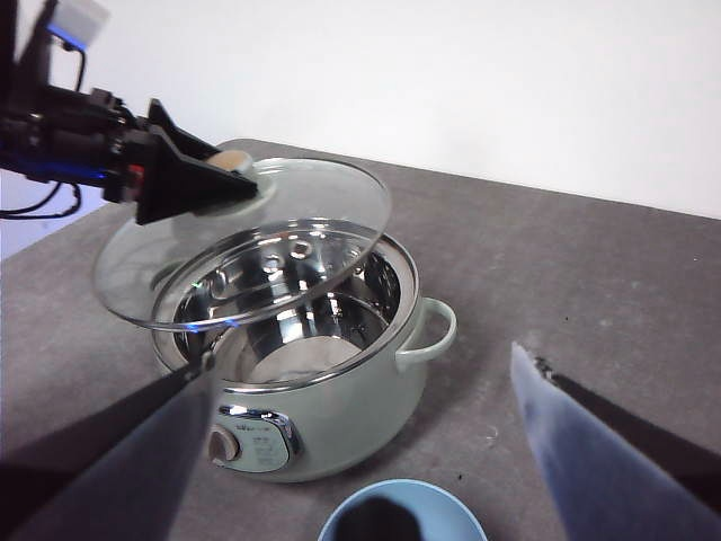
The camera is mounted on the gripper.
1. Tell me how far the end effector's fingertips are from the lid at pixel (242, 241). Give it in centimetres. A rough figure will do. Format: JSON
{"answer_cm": 38}
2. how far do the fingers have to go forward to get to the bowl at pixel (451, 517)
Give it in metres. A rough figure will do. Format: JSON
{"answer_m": 0.17}
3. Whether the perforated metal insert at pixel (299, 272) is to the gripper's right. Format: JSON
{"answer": false}
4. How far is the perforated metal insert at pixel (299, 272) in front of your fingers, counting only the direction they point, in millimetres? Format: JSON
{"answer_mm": 347}
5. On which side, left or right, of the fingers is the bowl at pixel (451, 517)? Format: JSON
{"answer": "right"}
